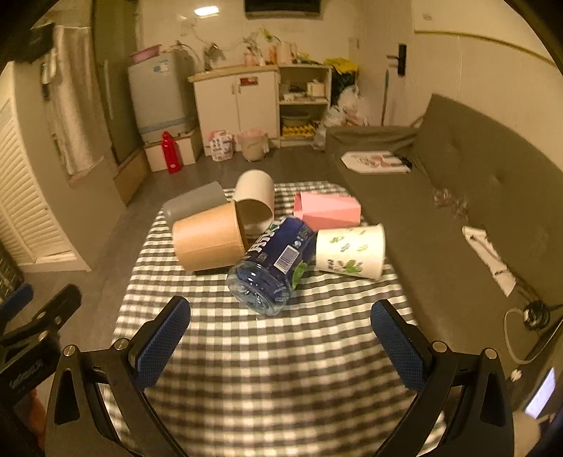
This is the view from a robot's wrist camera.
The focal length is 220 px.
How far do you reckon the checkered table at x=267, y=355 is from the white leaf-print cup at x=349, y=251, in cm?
14.9 cm

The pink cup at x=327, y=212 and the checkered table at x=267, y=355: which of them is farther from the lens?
the pink cup

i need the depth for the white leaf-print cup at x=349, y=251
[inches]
9.6 in

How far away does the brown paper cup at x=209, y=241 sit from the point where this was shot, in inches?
9.7 in

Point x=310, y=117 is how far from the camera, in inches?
75.2 in

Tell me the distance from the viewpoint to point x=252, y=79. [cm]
145.8 cm

